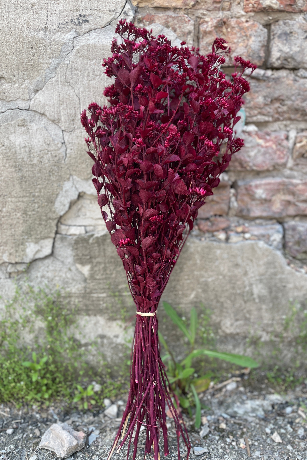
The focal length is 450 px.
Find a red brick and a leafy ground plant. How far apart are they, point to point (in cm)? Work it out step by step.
Red brick: pixel (235, 38), depth ~ 71.9 cm
Leafy ground plant: pixel (185, 368), depth ~ 76.7 cm
Gap in the image plane ~ 55.3 cm
Depth gap = 76.7 - 71.9 = 4.8 cm
Straight-line distance = sqrt(gap in the image plane**2 + depth gap**2) = sqrt(55.3**2 + 4.8**2) = 55.5 cm
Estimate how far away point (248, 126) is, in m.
0.766
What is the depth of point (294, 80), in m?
0.747
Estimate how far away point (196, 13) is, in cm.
70.0
